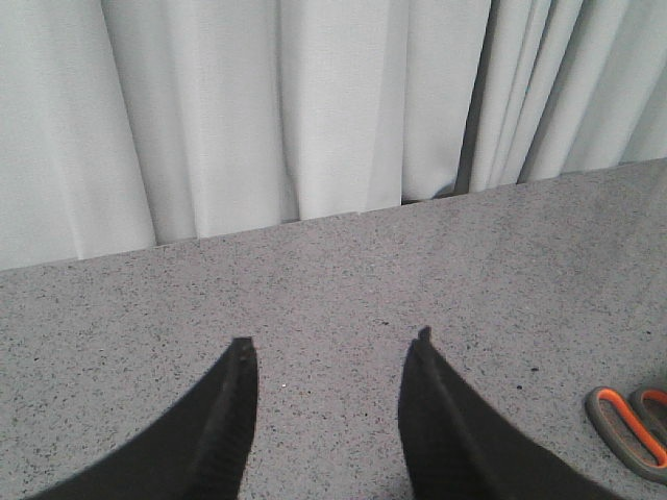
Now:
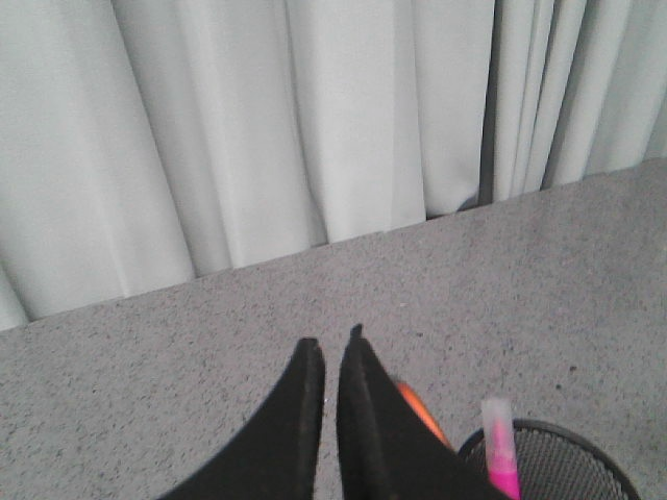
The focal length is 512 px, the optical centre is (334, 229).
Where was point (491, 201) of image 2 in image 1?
[467, 191]
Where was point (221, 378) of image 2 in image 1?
[175, 355]
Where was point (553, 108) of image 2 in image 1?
[540, 102]
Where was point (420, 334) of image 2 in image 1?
[386, 323]
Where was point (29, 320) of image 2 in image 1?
out of view
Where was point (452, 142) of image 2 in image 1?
[436, 127]
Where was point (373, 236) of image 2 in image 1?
[346, 217]
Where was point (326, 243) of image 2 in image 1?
[298, 219]
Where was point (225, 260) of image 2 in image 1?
[190, 229]
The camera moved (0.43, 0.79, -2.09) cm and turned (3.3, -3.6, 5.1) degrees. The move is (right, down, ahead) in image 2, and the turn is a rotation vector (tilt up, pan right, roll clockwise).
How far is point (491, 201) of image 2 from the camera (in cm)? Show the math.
Match in image 1: (467, 191)
Lens distortion: small
Corrected for the turn = (467, 191) rotated by (-3.3, 3.6, -5.1) degrees = (499, 207)
Parallax in x = 499 - 491 = 8 px, too small to triangulate
Depth by eye ≈ 70.8 cm
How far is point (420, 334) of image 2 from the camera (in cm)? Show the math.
Match in image 1: (386, 323)
Lens distortion: small
Corrected for the turn = (386, 323) rotated by (-3.3, 3.6, -5.1) degrees = (429, 348)
Parallax in y = 348 - 334 = 14 px
Pixels from centre = 348 - 229 = 119 px
Depth = (focal length * move down - pixels from centre * move ahead) / parallax = (512 * 0.79 - 119 * (-2.09)) / 14 = (404.48 - (-248.71)) / 14 = 653.19 / 14 = 46.7 cm
